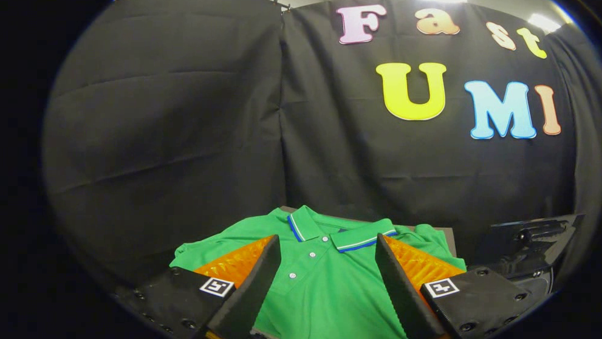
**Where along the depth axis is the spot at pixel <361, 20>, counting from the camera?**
About 72.4 centimetres.

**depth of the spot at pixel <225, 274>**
About 9.0 centimetres.

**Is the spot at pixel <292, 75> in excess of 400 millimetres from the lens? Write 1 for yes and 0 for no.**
1

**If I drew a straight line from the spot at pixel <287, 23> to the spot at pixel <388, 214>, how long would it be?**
About 127.9 centimetres.

